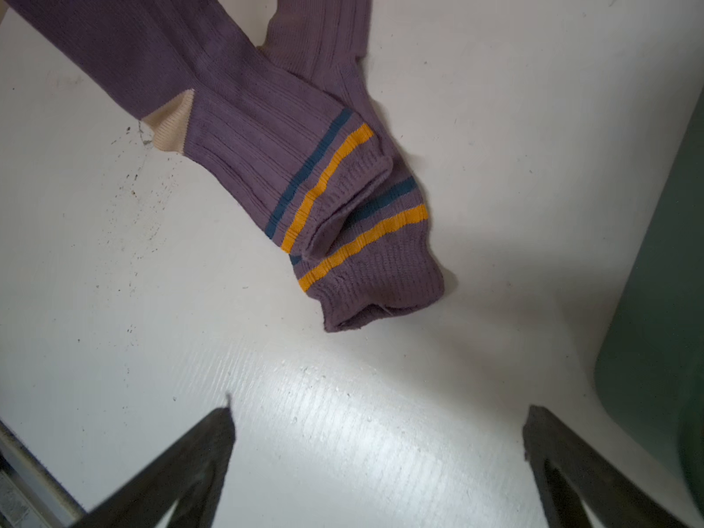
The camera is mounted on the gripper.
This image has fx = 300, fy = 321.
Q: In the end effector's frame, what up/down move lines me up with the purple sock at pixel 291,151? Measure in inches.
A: up: 2.2 inches
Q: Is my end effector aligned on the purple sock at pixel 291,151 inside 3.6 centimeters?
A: nope
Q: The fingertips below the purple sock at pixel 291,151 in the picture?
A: yep
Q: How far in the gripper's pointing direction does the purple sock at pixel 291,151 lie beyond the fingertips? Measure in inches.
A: 6.2 inches
